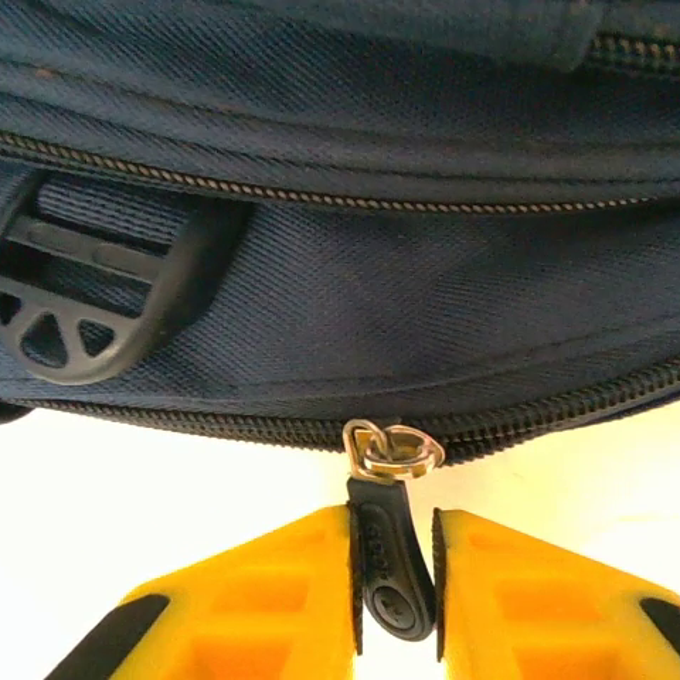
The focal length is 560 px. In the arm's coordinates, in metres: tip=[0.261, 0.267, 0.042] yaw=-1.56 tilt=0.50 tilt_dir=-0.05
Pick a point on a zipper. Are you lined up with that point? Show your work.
Zipper: at (469, 435)
Where the gripper would land: (403, 539)
Offset right in the image ~ 0.011 m
Offset up in the image ~ 0.018 m
Image right, in the arm's axes = (cos(yaw), sin(yaw)) = (cos(-1.56), sin(-1.56)) = (0.011, -1.000)
Image up, in the arm's axes = (-sin(yaw), cos(yaw)) = (1.000, 0.011)
Move = offset right * image right + offset up * image up = 0.011 * (0.011, -1.000) + 0.018 * (1.000, 0.011) = (0.018, -0.011) m
New position = tip + move = (0.261, 0.267) + (0.018, -0.011) = (0.279, 0.256) m
Length of the move = sqrt(0.018**2 + (-0.011)**2) = 0.021 m
Lined up (within 0.02 m)? 0.021 >= 0.02, so no
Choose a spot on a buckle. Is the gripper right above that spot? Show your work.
Buckle: at (84, 301)
Where the gripper would land: (403, 539)
Offset right in the image ~ -0.047 m
Offset up in the image ~ 0.039 m
Image right, in the arm's axes = (cos(yaw), sin(yaw)) = (cos(-1.56), sin(-1.56)) = (0.011, -1.000)
Image up, in the arm's axes = (-sin(yaw), cos(yaw)) = (1.000, 0.011)
Move = offset right * image right + offset up * image up = -0.047 * (0.011, -1.000) + 0.039 * (1.000, 0.011) = (0.038, 0.047) m
New position = tip + move = (0.261, 0.267) + (0.038, 0.047) = (0.299, 0.314) m
Length of the move = sqrt(0.038**2 + 0.047**2) = 0.060 m
Lined up (within 0.02 m)? 0.060 >= 0.02, so no
